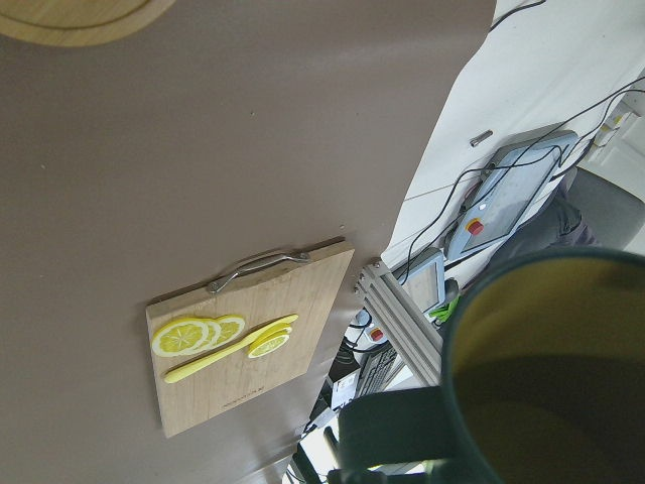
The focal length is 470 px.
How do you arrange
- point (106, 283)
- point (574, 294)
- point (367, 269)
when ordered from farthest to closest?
1. point (367, 269)
2. point (106, 283)
3. point (574, 294)

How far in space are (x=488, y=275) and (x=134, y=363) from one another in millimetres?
461

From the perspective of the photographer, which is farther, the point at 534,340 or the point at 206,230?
the point at 206,230

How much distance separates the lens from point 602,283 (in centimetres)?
15.3

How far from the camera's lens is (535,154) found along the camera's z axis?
86.0 centimetres

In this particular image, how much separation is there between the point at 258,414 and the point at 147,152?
0.676 meters

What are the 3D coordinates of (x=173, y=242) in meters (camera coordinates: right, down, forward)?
(-0.128, -0.002, 0.402)

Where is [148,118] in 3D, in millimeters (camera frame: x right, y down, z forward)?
(-112, -81, 302)

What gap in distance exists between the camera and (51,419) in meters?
0.507

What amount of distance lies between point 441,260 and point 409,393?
90.6 centimetres

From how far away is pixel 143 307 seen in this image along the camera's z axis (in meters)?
0.445

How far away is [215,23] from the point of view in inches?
10.89

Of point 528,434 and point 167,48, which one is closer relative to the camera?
point 528,434

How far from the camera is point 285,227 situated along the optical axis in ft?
1.555

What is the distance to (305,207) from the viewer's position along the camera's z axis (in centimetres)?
46.8

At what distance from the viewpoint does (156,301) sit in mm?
452

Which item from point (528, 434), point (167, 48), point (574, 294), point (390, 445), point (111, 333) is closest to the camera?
point (390, 445)

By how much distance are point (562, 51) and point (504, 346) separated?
2.313ft

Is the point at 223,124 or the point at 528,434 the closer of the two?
the point at 528,434

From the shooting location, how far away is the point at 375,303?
632mm

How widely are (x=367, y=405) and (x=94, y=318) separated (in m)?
0.359

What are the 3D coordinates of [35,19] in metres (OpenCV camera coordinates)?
(-0.137, -0.108, 0.223)

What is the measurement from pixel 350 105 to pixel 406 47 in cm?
6.3
